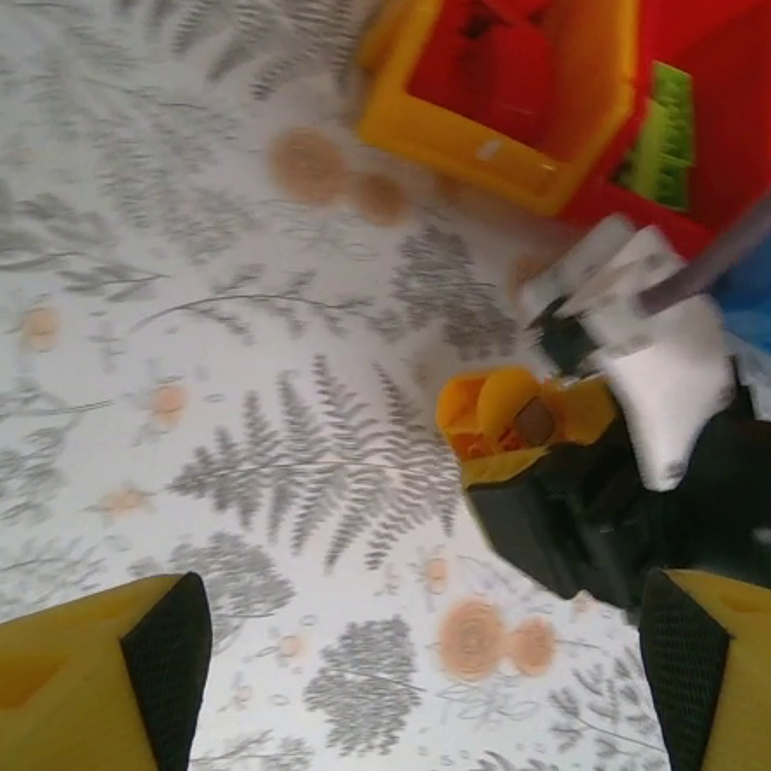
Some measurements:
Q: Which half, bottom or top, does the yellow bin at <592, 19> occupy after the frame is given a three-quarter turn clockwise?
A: top
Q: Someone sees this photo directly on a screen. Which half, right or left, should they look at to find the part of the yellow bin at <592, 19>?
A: right
